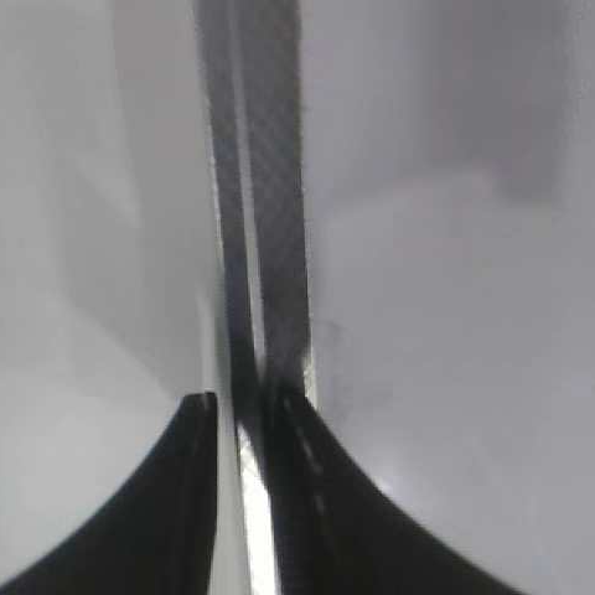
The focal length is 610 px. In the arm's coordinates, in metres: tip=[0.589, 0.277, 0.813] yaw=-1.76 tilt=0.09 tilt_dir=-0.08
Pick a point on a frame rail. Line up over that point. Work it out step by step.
Frame rail: at (265, 186)
Where the gripper would land: (247, 407)
Error right in the image ≈ 0.003 m
Error up in the image ≈ 0.052 m
Image right, in the arm's axes = (cos(yaw), sin(yaw)) = (cos(-1.76), sin(-1.76)) = (-0.188, -0.982)
Image up, in the arm's axes = (-sin(yaw), cos(yaw)) = (0.982, -0.188)
Move = error right × image right + error up × image up = 0.003 × (-0.188, -0.982) + 0.052 × (0.982, -0.188) = (0.050, -0.013) m
Target = tip + move = (0.589, 0.277) + (0.050, -0.013) = (0.639, 0.264) m
Distance to move = √(0.050² + (-0.013)²) = 0.052 m
Lined up already (within 0.02 m)? 0.052 ≥ 0.02, so no
